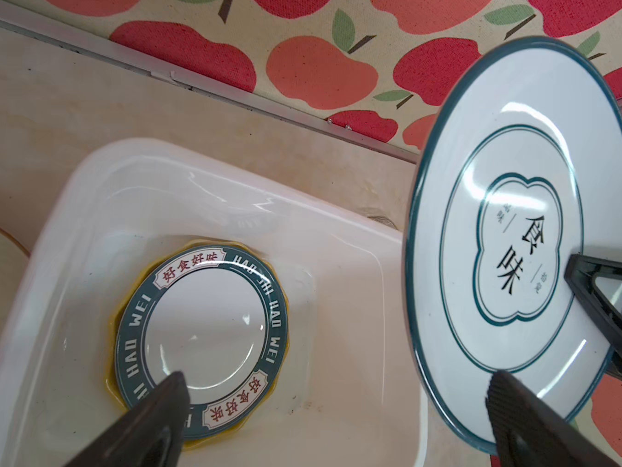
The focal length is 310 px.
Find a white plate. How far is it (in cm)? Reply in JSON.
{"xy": [526, 194], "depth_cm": 16.3}
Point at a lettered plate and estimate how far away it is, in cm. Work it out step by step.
Position in the image: (203, 324)
Endpoints: (131, 297), (275, 377)
Size in the image = sqrt((275 - 131)^2 + (377 - 297)^2) = 165 px
Real size: about 17.6 cm
Depth = focal length * real size / size in the image = 310 * 17.6 / 165 = 33.1 cm
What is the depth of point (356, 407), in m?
0.372
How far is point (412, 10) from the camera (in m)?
0.394
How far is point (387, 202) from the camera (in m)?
0.643
